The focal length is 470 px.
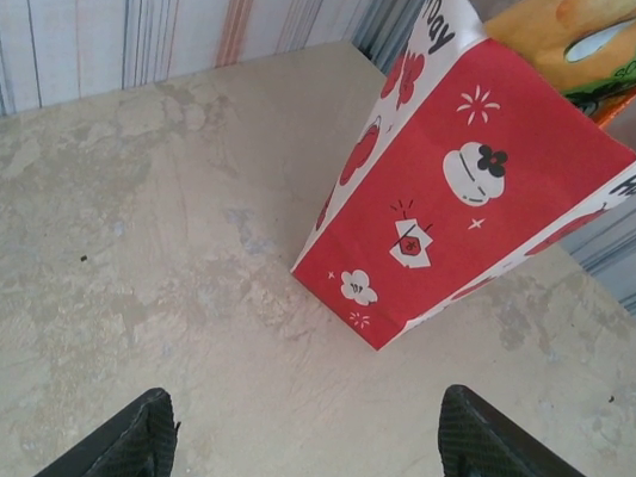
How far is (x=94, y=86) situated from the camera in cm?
46.5

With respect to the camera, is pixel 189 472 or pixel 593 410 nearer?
pixel 189 472

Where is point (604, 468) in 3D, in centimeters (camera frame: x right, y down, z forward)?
(27.8, 22.3, 45.3)

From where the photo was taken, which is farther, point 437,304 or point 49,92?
point 49,92

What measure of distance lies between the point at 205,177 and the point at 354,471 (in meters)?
0.30

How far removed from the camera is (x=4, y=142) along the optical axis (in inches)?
15.78

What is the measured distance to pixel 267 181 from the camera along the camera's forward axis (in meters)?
0.50

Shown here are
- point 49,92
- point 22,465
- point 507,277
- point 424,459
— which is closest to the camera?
point 22,465

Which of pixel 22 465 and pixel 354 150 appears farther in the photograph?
pixel 354 150

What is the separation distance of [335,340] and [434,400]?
10.6cm

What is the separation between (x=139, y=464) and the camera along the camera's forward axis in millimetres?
79

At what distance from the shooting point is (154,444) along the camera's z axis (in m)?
0.09

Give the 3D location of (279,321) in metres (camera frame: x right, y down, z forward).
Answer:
(-0.034, 0.073, 0.407)

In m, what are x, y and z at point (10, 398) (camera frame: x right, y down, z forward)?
(-0.204, 0.106, 0.295)

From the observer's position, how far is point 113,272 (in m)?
0.37

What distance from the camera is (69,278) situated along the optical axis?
14.01 inches

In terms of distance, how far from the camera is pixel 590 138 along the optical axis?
0.25 m

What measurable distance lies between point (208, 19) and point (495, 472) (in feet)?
1.75

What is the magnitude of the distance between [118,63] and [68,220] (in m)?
0.18

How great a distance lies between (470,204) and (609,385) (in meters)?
0.36

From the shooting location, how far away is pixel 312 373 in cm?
39.1

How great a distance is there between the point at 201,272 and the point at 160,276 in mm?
35

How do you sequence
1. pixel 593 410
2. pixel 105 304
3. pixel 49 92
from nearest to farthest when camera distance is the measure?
pixel 105 304 < pixel 49 92 < pixel 593 410
